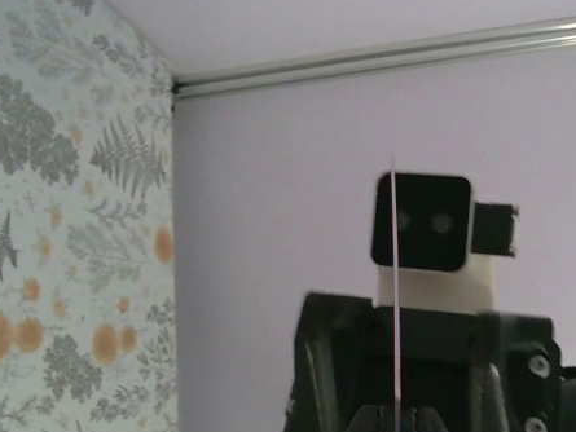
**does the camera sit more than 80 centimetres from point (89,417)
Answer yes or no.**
No

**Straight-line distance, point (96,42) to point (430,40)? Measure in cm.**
43.2 centimetres

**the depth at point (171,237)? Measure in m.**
0.785 metres

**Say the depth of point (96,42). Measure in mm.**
678 millimetres

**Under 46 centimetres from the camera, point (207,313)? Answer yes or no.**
No

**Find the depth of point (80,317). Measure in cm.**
59.3 centimetres

